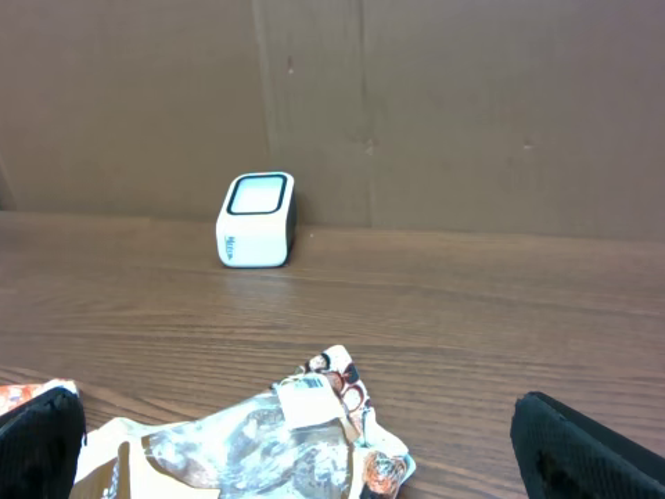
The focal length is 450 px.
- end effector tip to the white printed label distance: 22.6 centimeters
